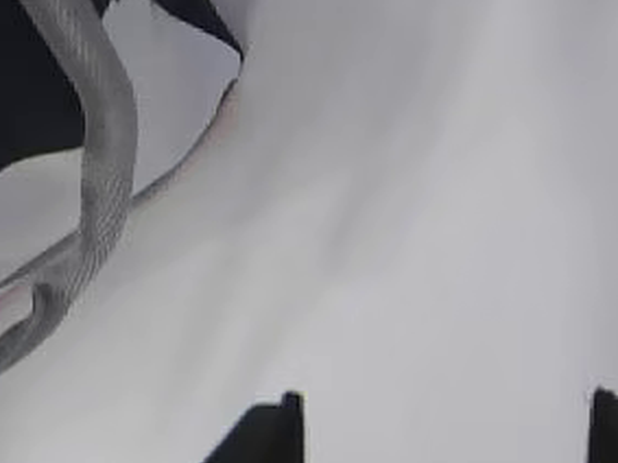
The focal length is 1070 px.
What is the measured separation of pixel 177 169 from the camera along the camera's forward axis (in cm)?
48.7

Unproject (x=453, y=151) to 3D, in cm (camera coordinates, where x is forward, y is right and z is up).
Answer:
(47.8, 6.4, 3.6)

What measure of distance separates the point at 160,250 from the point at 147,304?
0.080ft

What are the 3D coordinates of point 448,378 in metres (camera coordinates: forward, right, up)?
(0.452, 0.059, -0.063)

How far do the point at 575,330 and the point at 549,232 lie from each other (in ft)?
0.15

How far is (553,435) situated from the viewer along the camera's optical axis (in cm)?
44.1

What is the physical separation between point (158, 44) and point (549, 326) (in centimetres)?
20.1

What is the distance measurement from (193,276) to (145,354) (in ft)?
0.13

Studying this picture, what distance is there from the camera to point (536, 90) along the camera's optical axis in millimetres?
481

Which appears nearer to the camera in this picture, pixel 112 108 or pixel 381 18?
pixel 112 108

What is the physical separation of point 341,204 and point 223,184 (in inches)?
2.08

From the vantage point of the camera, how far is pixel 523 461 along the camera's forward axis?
439mm

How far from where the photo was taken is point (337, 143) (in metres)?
0.48

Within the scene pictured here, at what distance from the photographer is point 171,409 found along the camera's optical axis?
459 mm

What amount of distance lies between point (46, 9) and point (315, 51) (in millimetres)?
183

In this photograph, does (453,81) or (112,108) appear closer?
(112,108)

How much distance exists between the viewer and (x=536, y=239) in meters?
0.46

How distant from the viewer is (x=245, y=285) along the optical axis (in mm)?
472

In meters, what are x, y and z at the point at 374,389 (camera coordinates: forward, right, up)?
(0.454, 0.028, -0.067)

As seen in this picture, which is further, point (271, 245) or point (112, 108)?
point (271, 245)

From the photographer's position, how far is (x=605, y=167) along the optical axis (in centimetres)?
46.9
